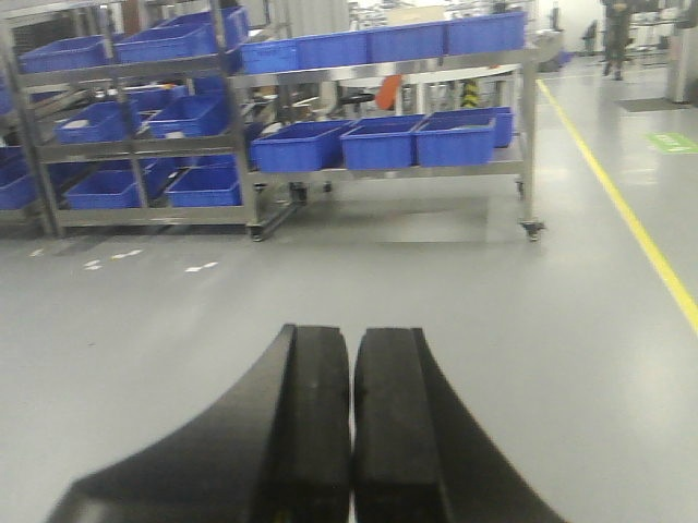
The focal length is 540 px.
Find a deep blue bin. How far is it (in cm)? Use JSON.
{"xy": [491, 33], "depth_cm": 234.5}
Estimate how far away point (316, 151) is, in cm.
266.2
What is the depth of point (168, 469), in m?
0.065
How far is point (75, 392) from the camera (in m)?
1.804
